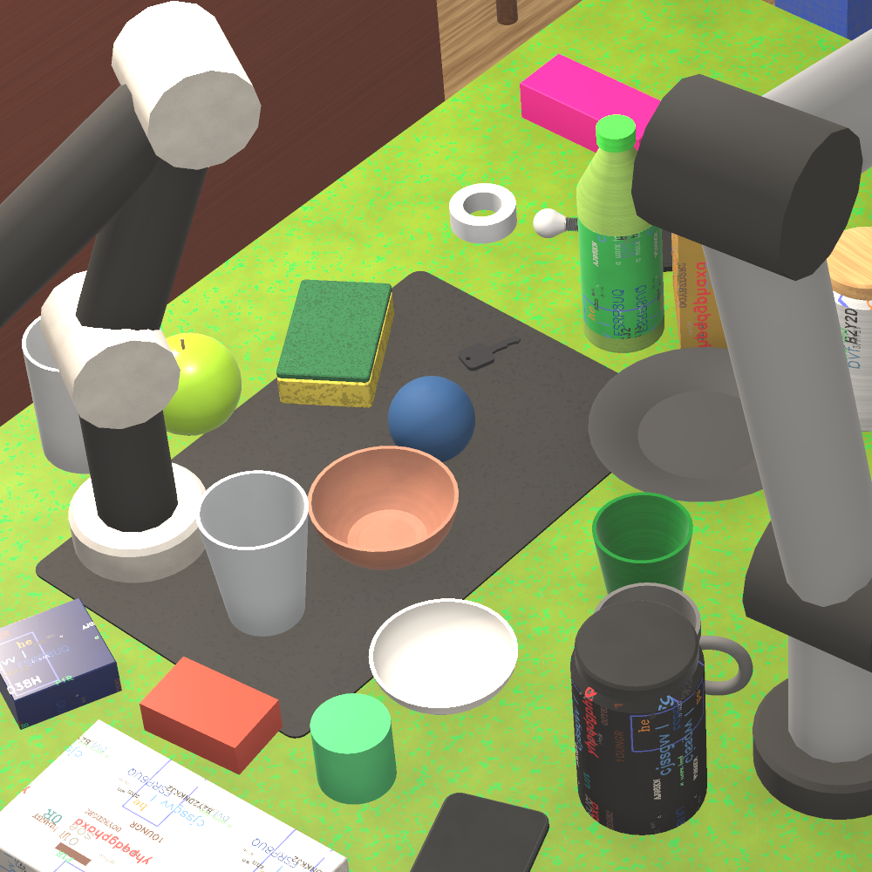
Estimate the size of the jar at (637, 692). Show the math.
Actual span ≈ 16.5 cm
Edge pixels: (634, 601), (644, 834)
Span in pixels = √((644 - 634)² + (834 - 601)²) = 233 px
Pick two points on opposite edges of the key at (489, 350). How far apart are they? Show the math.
Actual span ≈ 5.1 cm
Edge pixels: (462, 362), (519, 338)
Span in pixels = √((519 - 462)² + (362 - 338)²) = 62 px
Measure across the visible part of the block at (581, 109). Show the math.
Actual span ≈ 6.3 cm
Edge pixels: (568, 139), (599, 72)
Span in pixels = √((599 - 568)² + (139 - 72)²) = 74 px
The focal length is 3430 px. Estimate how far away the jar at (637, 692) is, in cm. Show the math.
Depth = focal length · actual span / span in pixels = 3430 · 16.5 / 233 = 242.9 cm
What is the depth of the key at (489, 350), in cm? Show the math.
Depth = focal length · actual span / span in pixels = 3430 · 5.1 / 62 = 282.1 cm
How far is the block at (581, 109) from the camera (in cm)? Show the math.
Depth = focal length · actual span / span in pixels = 3430 · 6.3 / 74 = 292.0 cm
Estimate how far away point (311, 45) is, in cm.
326.4
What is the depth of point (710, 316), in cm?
266.3
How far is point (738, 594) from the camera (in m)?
2.50
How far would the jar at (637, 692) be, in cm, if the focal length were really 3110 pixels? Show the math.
Depth = focal length · actual span / span in pixels = 3110 · 16.5 / 233 = 220.2 cm
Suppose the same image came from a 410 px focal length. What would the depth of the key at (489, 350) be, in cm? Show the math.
Depth = focal length · actual span / span in pixels = 410 · 5.1 / 62 = 33.7 cm
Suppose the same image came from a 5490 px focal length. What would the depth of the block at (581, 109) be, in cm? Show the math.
Depth = focal length · actual span / span in pixels = 5490 · 6.3 / 74 = 467.4 cm
